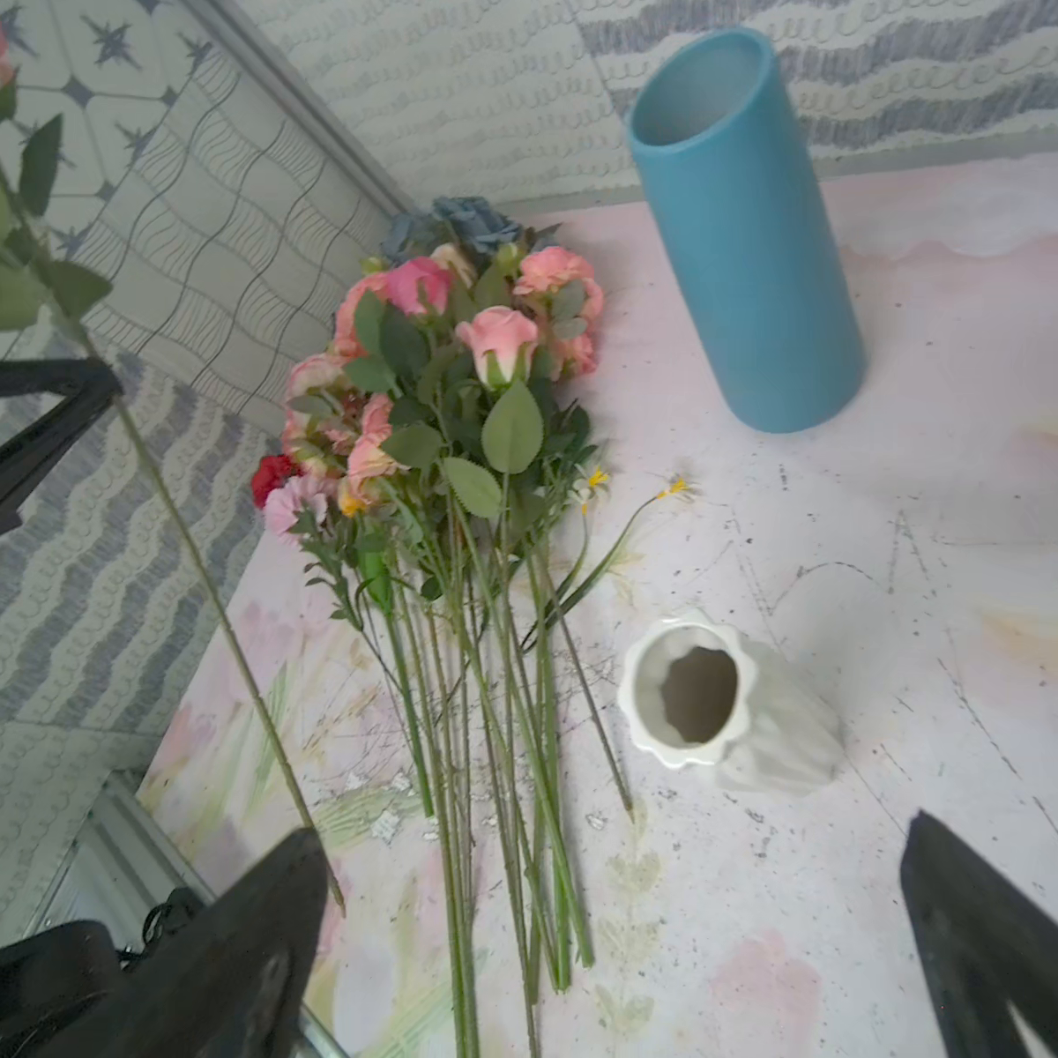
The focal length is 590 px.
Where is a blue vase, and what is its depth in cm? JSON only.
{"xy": [783, 372], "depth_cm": 36.2}
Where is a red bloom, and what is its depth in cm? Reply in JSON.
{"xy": [277, 468], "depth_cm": 62.9}
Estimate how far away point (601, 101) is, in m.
0.556
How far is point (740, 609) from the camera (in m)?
0.395
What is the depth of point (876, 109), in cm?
46.5
